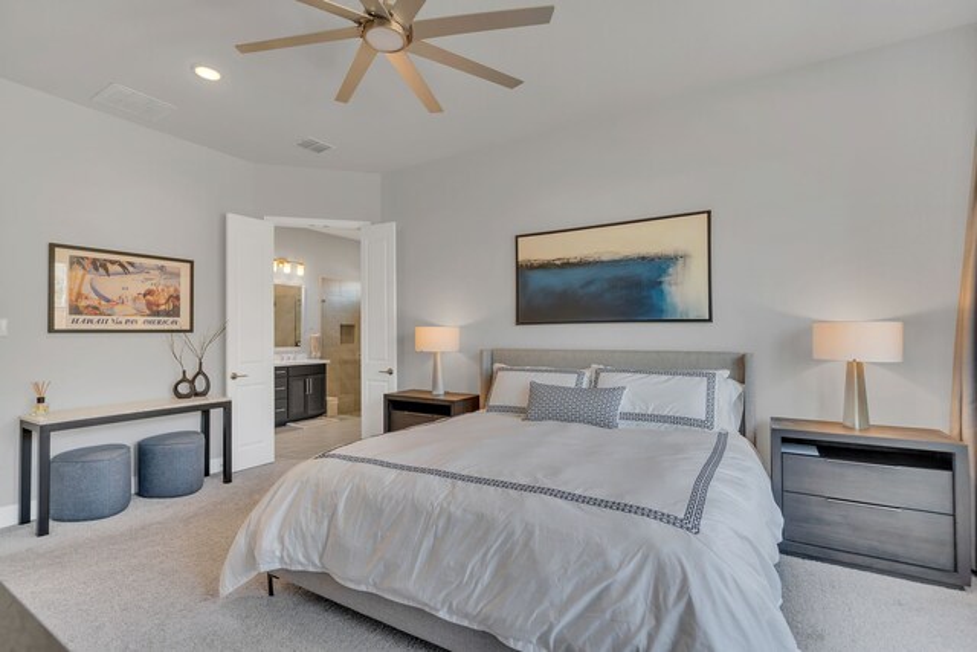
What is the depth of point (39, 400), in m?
3.238
